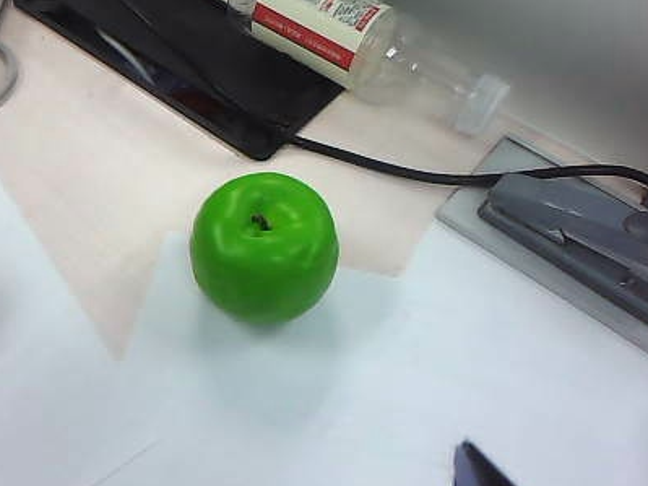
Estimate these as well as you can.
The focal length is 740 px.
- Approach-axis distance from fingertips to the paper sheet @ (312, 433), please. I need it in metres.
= 0.192
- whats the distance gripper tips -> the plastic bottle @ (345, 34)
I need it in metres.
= 0.429
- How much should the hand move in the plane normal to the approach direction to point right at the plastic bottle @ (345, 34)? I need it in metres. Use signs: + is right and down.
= 0.076, 0.105
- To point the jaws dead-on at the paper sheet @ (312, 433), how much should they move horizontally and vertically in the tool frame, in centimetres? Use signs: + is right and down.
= 4.6, 23.8
